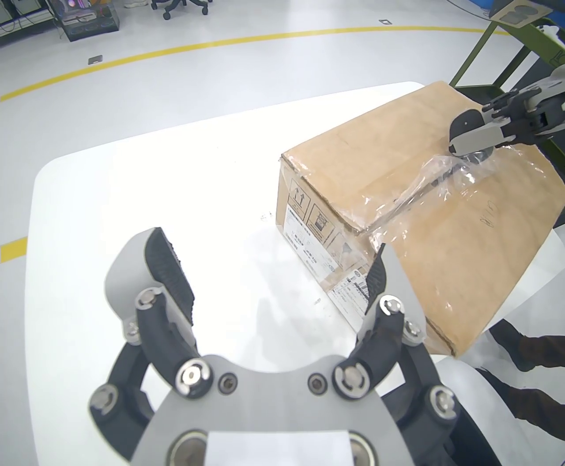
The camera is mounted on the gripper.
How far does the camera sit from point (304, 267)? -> Around 346 mm.
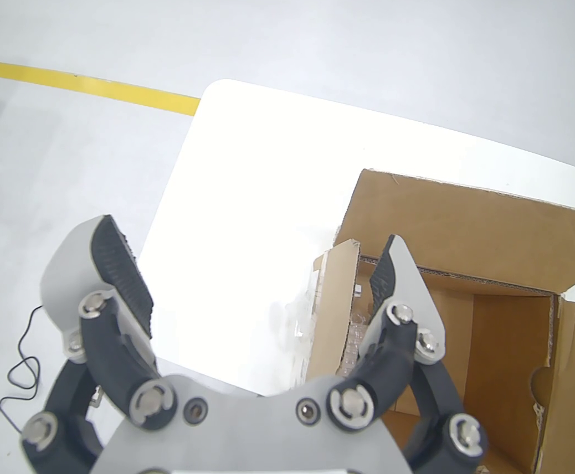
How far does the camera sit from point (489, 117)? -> Around 647 mm.
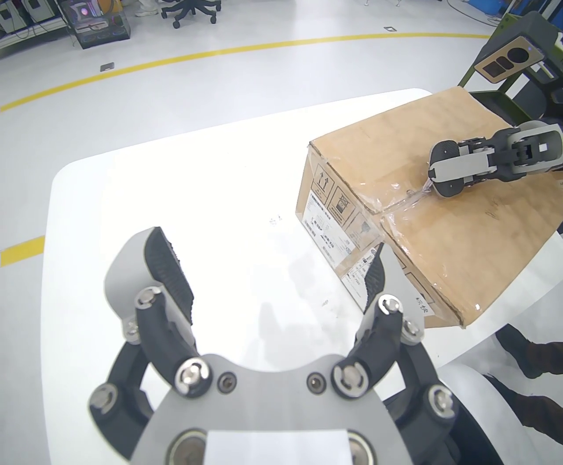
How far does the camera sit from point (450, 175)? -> Around 203 mm.
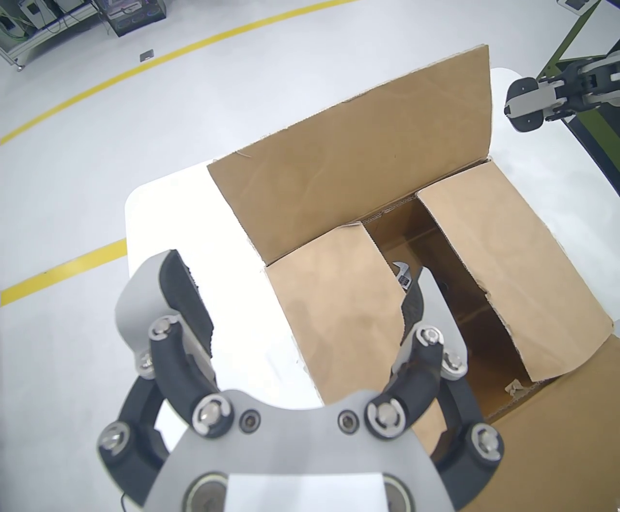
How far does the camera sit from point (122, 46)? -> Around 1786 mm.
